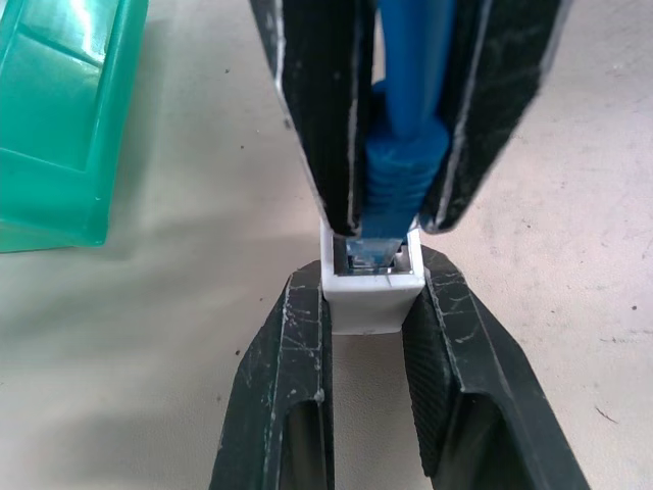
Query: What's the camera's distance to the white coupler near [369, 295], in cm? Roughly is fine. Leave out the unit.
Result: 8
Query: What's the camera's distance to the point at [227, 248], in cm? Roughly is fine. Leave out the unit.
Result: 11
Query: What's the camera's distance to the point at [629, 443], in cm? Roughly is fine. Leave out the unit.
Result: 8
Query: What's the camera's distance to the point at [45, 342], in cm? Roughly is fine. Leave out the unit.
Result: 11
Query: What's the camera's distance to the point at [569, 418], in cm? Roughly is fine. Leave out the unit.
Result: 9
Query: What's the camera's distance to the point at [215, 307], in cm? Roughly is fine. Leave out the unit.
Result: 10
